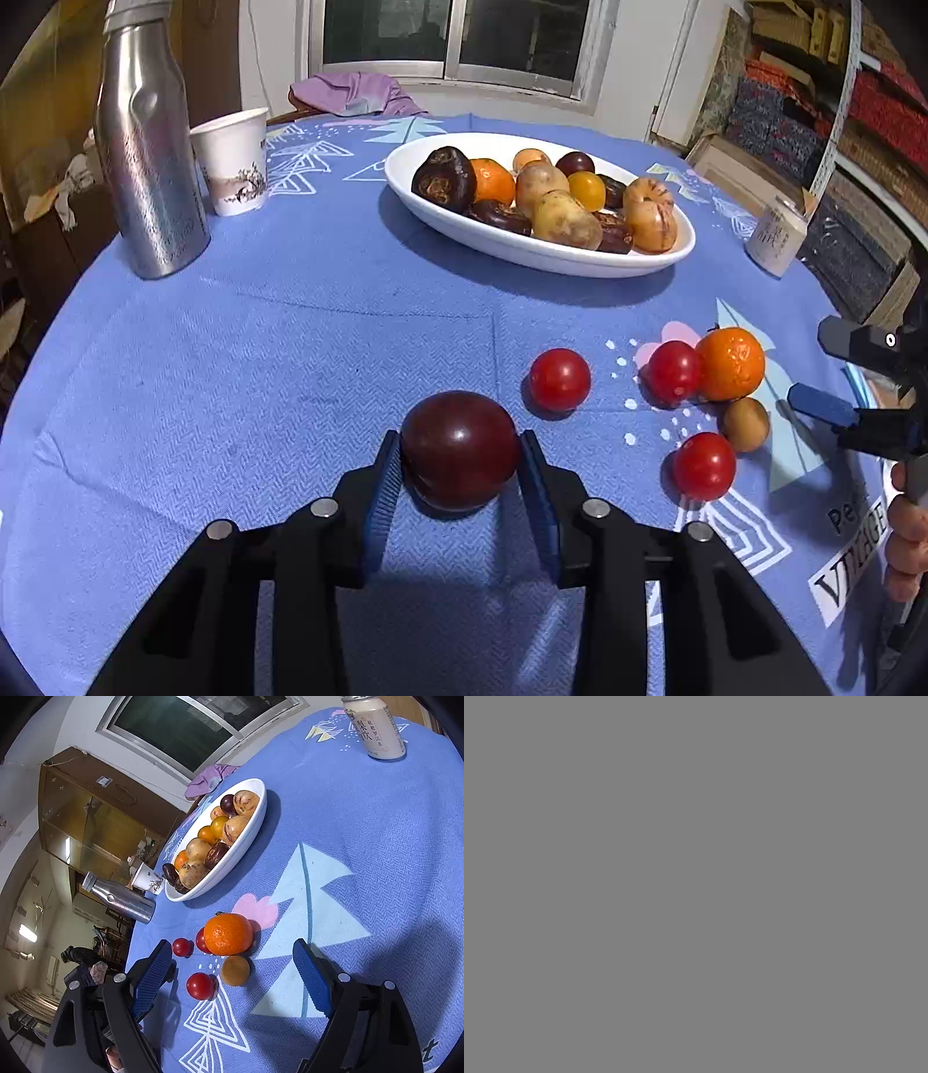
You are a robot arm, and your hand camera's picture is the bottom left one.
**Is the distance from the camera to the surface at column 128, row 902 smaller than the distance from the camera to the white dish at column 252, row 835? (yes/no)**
No.

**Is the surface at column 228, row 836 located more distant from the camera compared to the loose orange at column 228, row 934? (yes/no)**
Yes.

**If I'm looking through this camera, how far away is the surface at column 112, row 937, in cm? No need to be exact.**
297

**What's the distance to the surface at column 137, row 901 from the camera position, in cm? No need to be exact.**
42

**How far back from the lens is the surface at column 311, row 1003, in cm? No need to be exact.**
10

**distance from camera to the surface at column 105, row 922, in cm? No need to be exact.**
363

